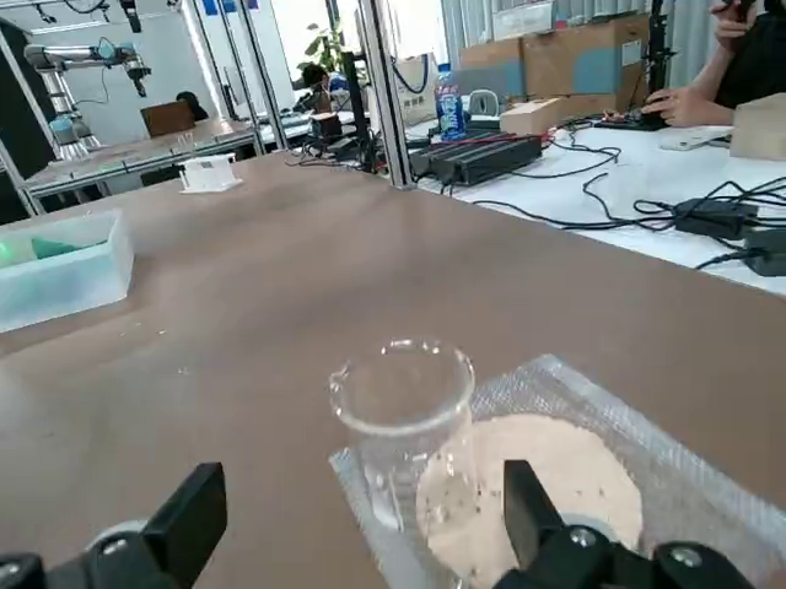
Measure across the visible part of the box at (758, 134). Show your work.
True size ≈ 9.9 cm
Edge pixels: (758, 100), (758, 157)
Apparent size = 157 - 100 = 57 px
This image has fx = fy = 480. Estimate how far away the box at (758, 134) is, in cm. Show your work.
Depth = focal length · true size / apparent size = 480 · 9.9 / 57 = 83.4 cm
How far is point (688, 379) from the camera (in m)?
0.389
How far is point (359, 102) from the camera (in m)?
1.730
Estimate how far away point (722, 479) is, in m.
0.304
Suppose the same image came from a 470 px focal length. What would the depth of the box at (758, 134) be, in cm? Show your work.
Depth = focal length · true size / apparent size = 470 · 9.9 / 57 = 81.6 cm
